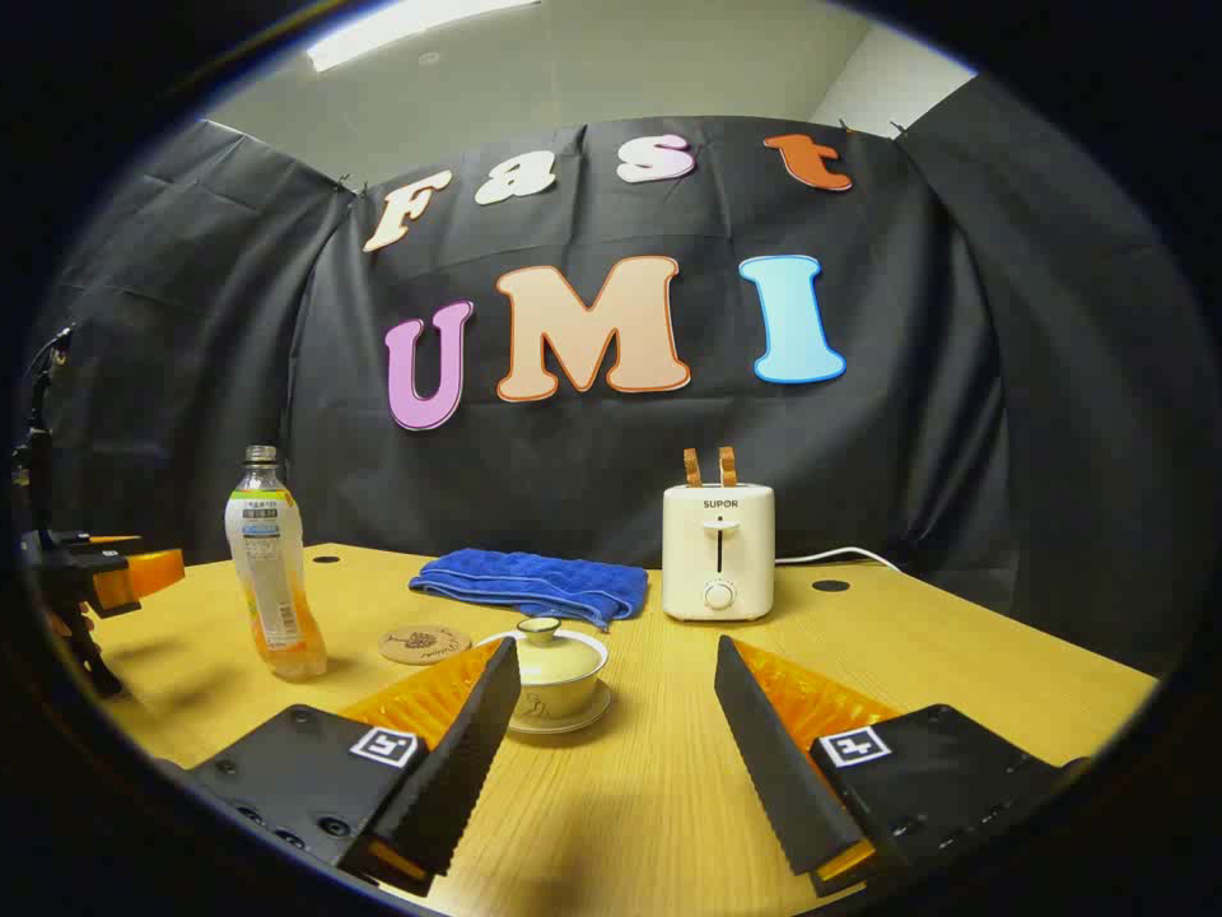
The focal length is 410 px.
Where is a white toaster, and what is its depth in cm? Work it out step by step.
Pixel: (716, 517)
Edge pixels: (662, 551), (773, 551)
Apparent size = 773 - 662 = 111 px
Real size ≈ 12.9 cm
Depth = focal length × real size / apparent size = 410 × 12.9 / 111 = 47.6 cm
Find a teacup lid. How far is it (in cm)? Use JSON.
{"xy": [556, 657], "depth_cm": 22.4}
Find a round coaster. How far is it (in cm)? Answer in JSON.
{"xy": [421, 645], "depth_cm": 33.8}
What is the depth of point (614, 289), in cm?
75.9
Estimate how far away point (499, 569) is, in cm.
55.3
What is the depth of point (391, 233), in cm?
82.9
